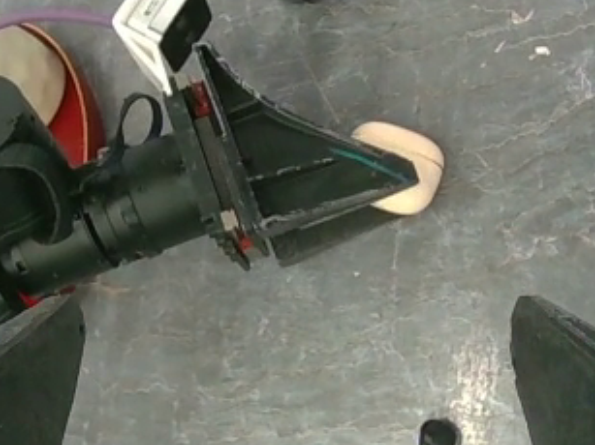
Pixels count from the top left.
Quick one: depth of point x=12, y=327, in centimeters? Around 12.5 centimeters
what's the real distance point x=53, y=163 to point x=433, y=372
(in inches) Around 8.4 inches
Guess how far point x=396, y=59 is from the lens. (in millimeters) Around 442 millimeters
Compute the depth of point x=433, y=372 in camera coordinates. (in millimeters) Around 391 millimeters
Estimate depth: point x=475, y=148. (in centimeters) Around 40.4 centimeters
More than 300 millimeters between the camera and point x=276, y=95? Yes
